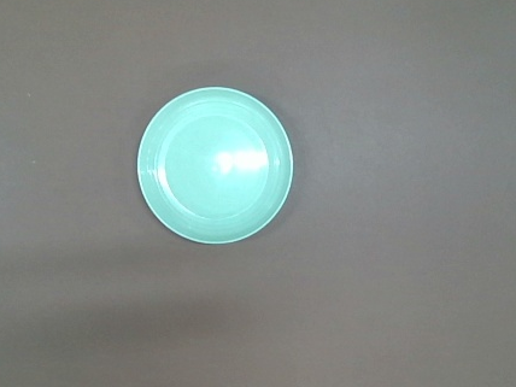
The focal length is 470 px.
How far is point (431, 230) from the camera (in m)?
0.626
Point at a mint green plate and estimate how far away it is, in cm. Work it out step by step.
Position in the image: (216, 154)
Edges: (215, 87), (215, 242)
Apparent size = 242 - 87 = 155 px
Real size ≈ 19.8 cm
Depth = focal length × real size / apparent size = 470 × 19.8 / 155 = 60.0 cm
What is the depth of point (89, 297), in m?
0.632
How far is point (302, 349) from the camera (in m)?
0.639
